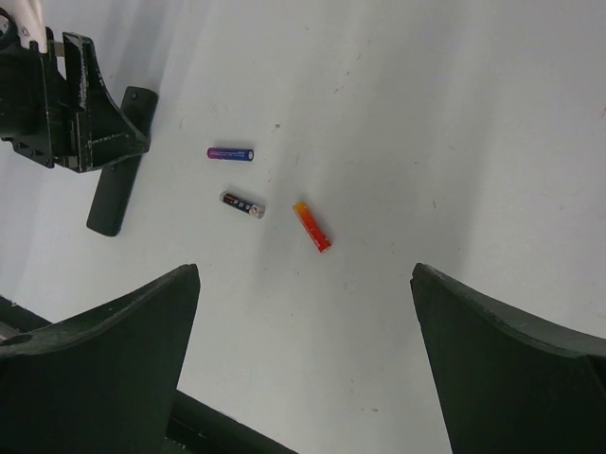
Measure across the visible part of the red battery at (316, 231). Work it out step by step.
Actual size ≈ 4.5 cm
Edges: (297, 202), (327, 249)
Apparent size = sqrt((327 - 297)^2 + (249 - 202)^2) = 56 px
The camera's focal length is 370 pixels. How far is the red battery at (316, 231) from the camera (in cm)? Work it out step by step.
Depth = focal length * actual size / apparent size = 370 * 4.5 / 56 = 29.7 cm
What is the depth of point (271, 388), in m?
0.29
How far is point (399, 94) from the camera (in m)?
0.28
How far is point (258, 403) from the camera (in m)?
0.30
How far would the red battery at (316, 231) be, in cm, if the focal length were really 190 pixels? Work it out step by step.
Depth = focal length * actual size / apparent size = 190 * 4.5 / 56 = 15.3 cm
